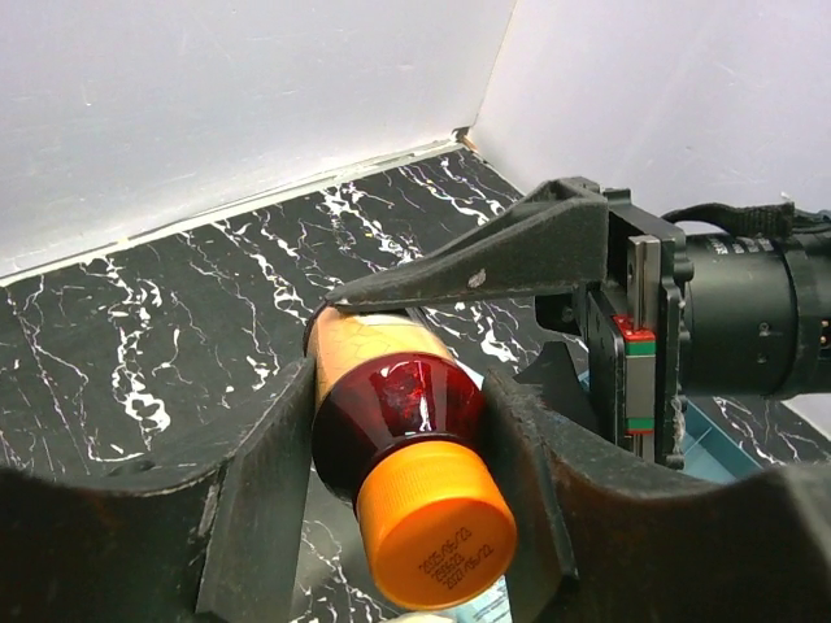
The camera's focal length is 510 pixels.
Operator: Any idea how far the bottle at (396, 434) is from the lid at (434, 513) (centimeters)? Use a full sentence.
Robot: Going straight from the bottle at (396, 434) to the lid at (434, 513) covers 2.3cm.
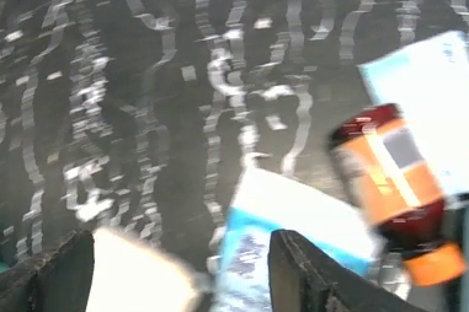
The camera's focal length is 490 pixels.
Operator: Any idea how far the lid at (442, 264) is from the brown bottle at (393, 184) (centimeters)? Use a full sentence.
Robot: Going straight from the lid at (442, 264) to the brown bottle at (393, 184) covers 5.0cm.
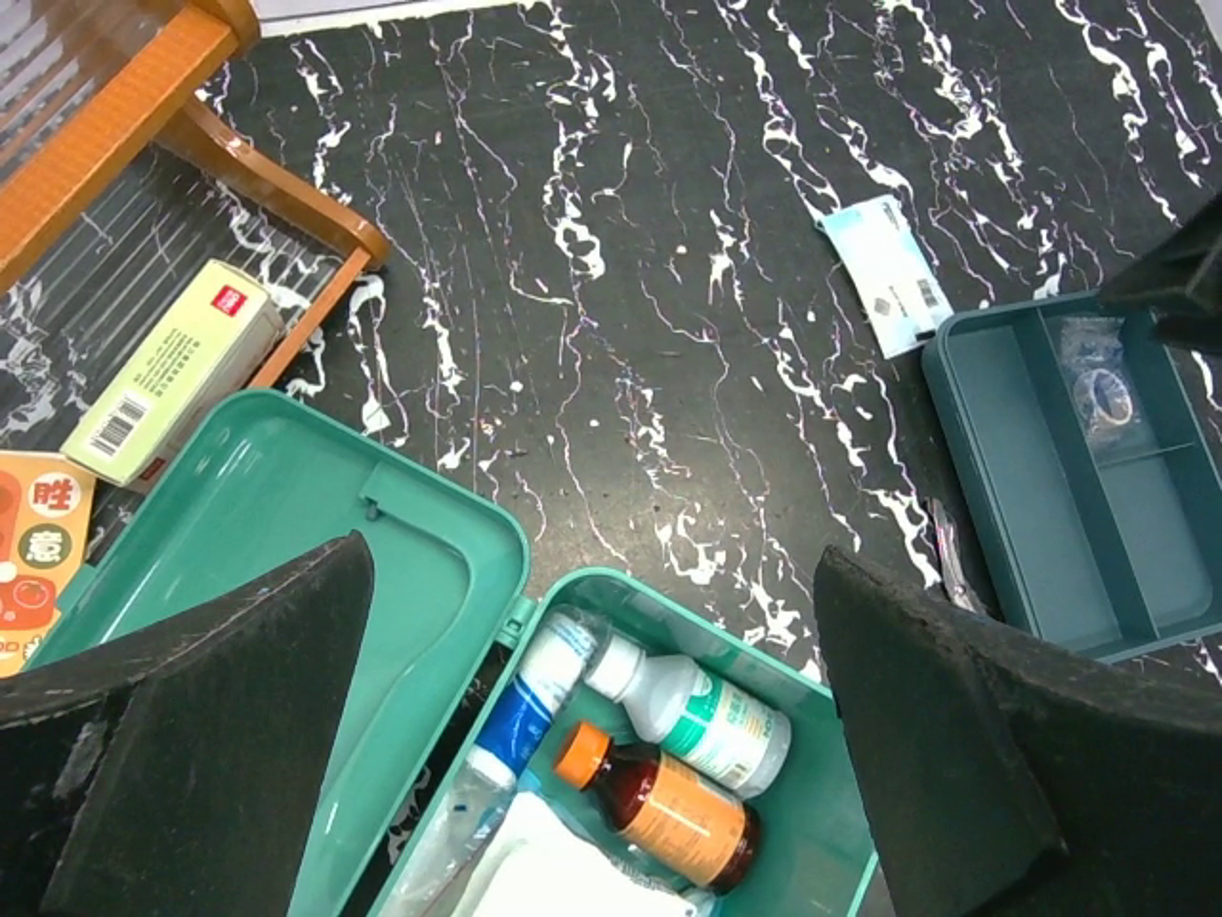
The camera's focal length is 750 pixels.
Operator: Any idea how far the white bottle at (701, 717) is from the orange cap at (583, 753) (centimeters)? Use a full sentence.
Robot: Going straight from the white bottle at (701, 717) to the orange cap at (583, 753) covers 5.8cm.
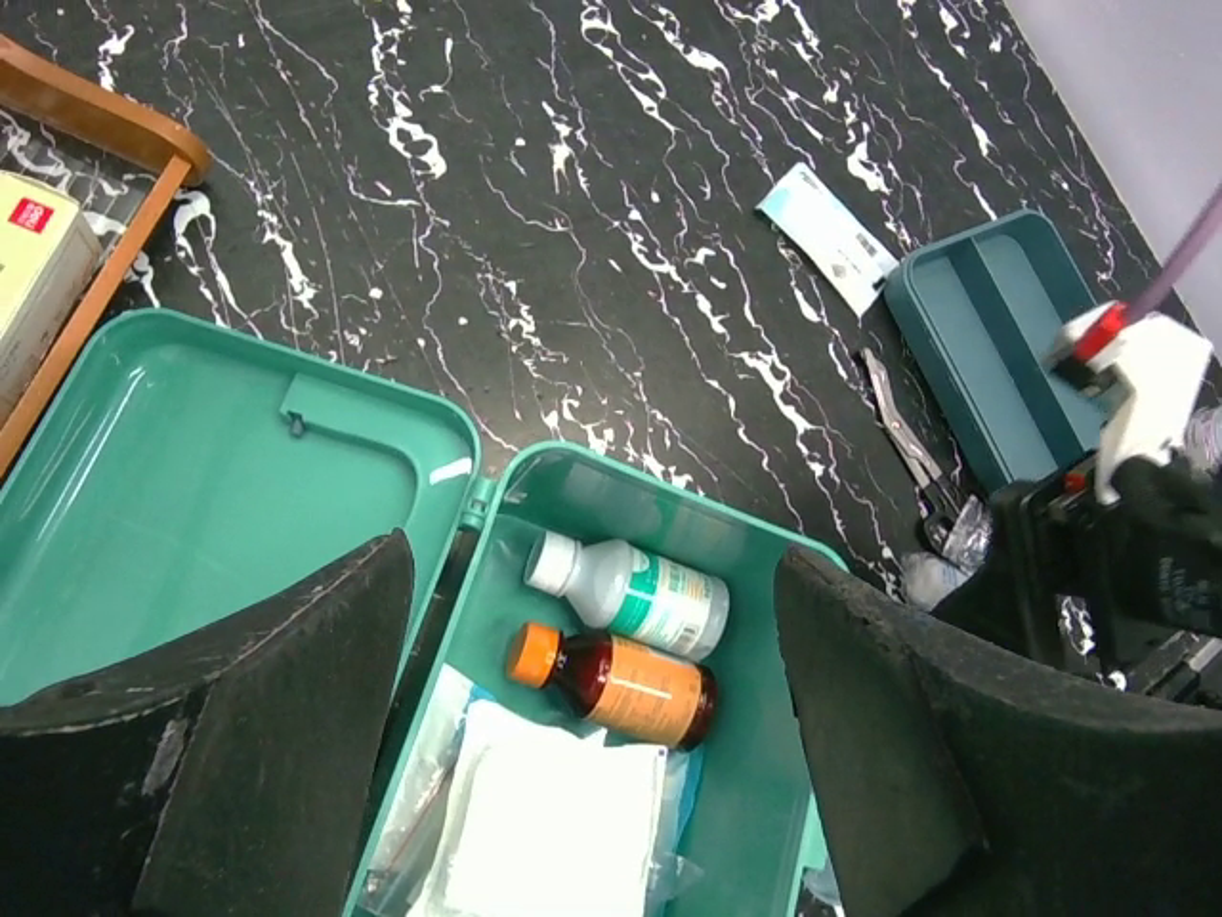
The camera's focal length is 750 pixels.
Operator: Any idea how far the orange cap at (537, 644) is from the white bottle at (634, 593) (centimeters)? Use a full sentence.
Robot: Going straight from the orange cap at (537, 644) to the white bottle at (634, 593) covers 5.2cm.
